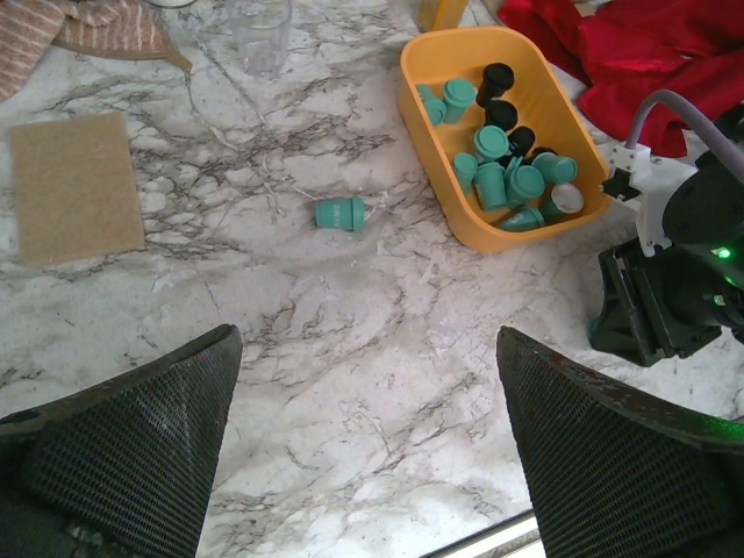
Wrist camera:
What is the depth value of the orange basket, in inches? -> 19.4 inches
Is the breadth of the orange basket smaller than 10 inches? Return a boolean. -> true
Depth of the red cloth @ (629, 51) from the viewer, in inches? -> 22.3 inches
